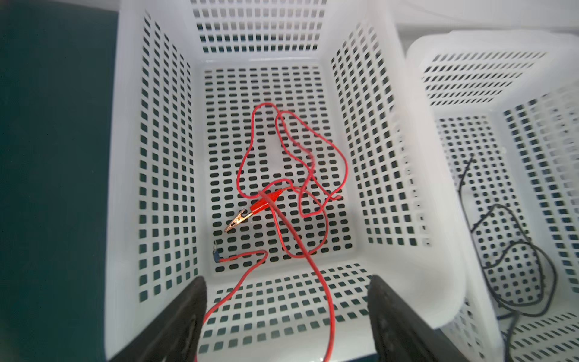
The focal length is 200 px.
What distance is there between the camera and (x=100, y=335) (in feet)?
0.698

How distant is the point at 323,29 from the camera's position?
281 mm

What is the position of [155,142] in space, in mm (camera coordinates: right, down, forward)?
(-121, -27, 188)

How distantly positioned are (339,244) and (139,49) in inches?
11.15

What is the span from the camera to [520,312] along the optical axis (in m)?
0.258

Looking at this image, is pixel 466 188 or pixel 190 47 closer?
pixel 190 47

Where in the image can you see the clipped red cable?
[262,202]

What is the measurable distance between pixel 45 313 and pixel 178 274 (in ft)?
0.527

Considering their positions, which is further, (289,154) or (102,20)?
(102,20)

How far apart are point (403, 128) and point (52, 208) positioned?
1.295 feet

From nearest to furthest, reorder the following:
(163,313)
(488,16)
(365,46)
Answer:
(163,313) < (365,46) < (488,16)

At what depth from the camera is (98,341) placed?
211 mm

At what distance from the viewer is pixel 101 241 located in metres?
0.232

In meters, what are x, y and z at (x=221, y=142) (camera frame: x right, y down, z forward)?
(-0.085, -0.039, 0.268)

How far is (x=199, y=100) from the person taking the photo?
0.906 ft

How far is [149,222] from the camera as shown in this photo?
0.166m

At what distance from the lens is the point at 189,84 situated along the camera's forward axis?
0.266 metres

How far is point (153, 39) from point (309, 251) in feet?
0.897
